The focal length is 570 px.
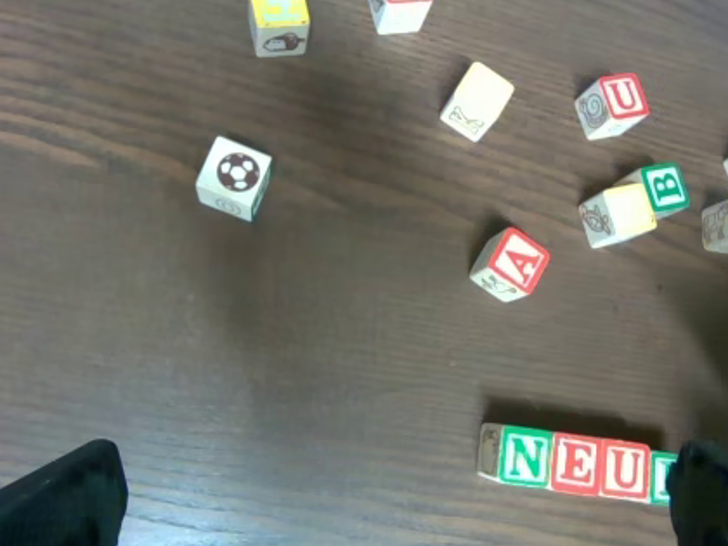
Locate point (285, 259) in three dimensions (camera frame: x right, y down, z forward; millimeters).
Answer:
(-44, -8, 320)

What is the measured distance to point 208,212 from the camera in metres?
0.317

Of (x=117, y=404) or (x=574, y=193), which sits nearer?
(x=117, y=404)

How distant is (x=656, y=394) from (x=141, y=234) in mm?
322

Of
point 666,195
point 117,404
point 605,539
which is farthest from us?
point 666,195

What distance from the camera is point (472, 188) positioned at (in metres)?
0.351

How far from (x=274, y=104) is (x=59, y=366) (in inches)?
7.24

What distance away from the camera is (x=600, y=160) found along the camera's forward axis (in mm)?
374

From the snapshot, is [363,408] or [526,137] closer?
[363,408]

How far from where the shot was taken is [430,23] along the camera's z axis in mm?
371

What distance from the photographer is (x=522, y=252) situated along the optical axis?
31.4cm

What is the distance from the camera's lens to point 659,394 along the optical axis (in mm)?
346

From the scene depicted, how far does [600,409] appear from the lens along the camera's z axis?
336 mm

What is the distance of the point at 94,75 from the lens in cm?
32.2

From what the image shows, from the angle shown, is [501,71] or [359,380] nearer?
[359,380]

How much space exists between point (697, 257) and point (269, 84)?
30.5 centimetres

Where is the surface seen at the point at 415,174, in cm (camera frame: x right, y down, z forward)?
(3.2, -6.1, 34.6)

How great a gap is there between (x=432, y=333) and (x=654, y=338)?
0.494ft

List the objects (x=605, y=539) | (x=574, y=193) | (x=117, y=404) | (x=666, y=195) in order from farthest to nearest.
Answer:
(x=574, y=193) > (x=666, y=195) > (x=605, y=539) > (x=117, y=404)

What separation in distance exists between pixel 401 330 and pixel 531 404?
0.090 m

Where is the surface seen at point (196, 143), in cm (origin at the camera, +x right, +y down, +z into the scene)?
(-9.4, -7.4, 32.4)

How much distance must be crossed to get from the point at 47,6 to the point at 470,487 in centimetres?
36.1

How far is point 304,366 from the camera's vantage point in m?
0.309
